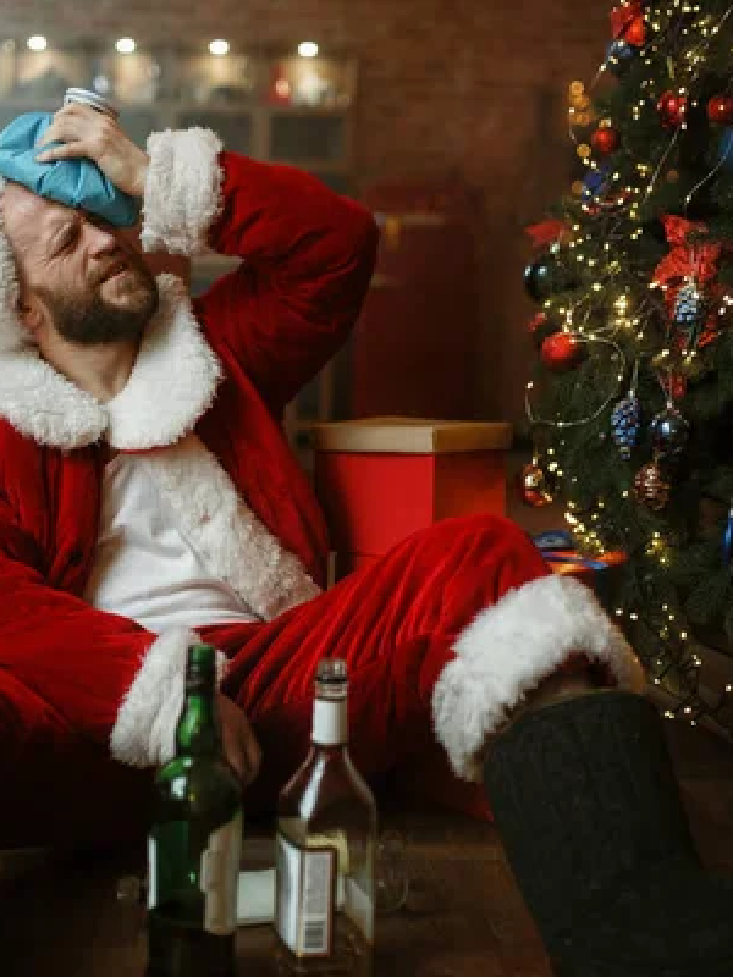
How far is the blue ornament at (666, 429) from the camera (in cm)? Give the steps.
Endpoints: (667, 403), (667, 456)
True size ≈ 7.7 cm
Apparent size = 456 − 403 = 53 px
Focal length ≈ 1260 px
Distance from the camera = focal length × true size ÷ apparent size = 1260 × 7.7 ÷ 53 = 183.1 cm
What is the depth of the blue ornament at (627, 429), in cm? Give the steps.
Endpoints: (627, 392), (627, 460)
True size ≈ 10.2 cm
Apparent size = 460 − 392 = 68 px
Distance from the camera = focal length × true size ÷ apparent size = 1260 × 10.2 ÷ 68 = 189.0 cm
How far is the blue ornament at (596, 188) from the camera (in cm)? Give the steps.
Endpoints: (596, 166), (596, 209)
True size ≈ 7.1 cm
Apparent size = 209 − 166 = 43 px
Distance from the camera = focal length × true size ÷ apparent size = 1260 × 7.1 ÷ 43 = 208.0 cm
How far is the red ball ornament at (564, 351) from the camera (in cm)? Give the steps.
Endpoints: (539, 351), (584, 351)
True size ≈ 7.2 cm
Apparent size = 584 − 539 = 45 px
Distance from the camera = focal length × true size ÷ apparent size = 1260 × 7.2 ÷ 45 = 201.6 cm
